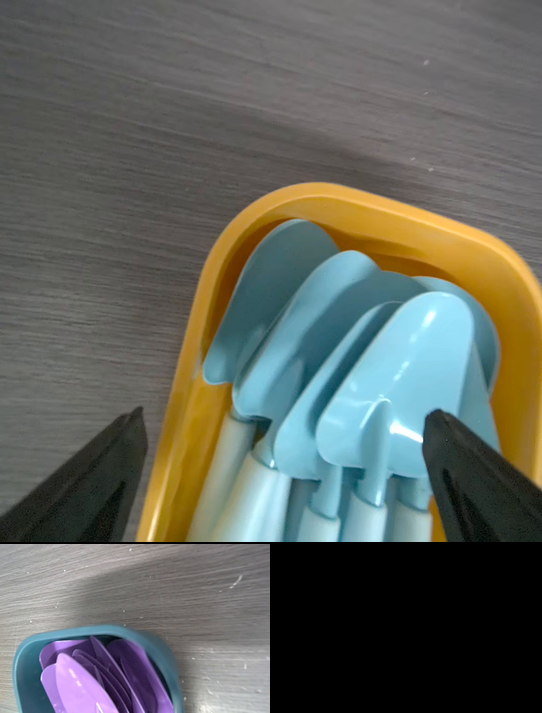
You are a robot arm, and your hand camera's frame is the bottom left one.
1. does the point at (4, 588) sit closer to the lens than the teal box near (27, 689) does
No.
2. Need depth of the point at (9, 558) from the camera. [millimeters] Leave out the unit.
238
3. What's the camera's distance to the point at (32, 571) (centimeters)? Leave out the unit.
22.2
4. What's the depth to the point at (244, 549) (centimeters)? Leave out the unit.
12.4
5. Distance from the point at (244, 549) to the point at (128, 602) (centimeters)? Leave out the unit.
11.0
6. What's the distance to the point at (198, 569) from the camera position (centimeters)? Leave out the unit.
13.9
